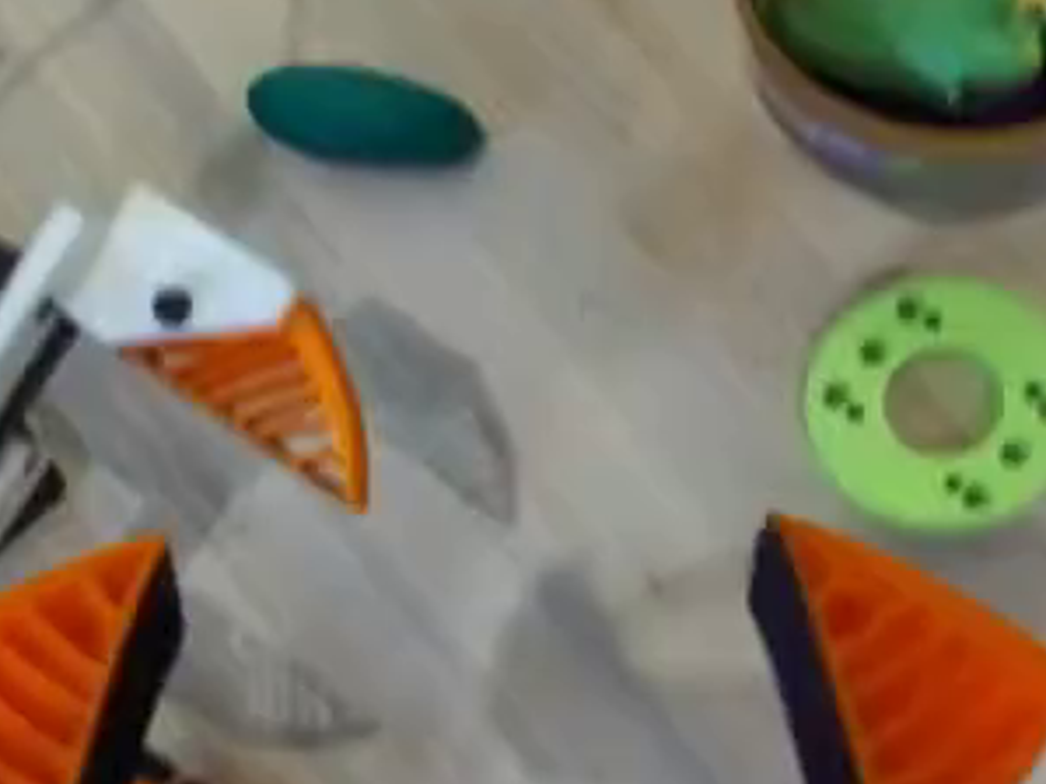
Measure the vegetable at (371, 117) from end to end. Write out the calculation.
True span ≈ 9.2 cm
Edges: (245, 107), (482, 126)
Span in the image = √((482 - 245)² + (126 - 107)²) = 238 px
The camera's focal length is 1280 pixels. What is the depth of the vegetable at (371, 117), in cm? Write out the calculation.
Distance from the camera = focal length · true span / span in the image = 1280 · 9.2 / 238 = 49.5 cm
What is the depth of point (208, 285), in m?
0.33
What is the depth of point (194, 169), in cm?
52.0
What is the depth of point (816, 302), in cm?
46.2
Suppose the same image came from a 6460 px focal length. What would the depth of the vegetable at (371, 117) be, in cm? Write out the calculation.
Distance from the camera = focal length · true span / span in the image = 6460 · 9.2 / 238 = 249.7 cm
